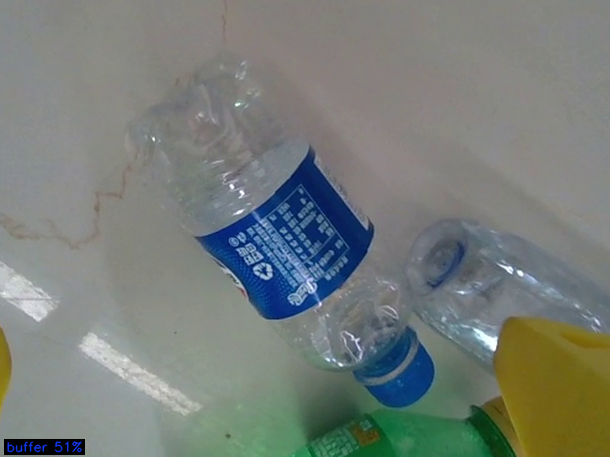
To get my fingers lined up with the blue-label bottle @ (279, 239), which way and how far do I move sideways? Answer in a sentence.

I'd say 0.010 m right.

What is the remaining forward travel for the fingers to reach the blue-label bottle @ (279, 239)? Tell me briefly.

0.065 m more.

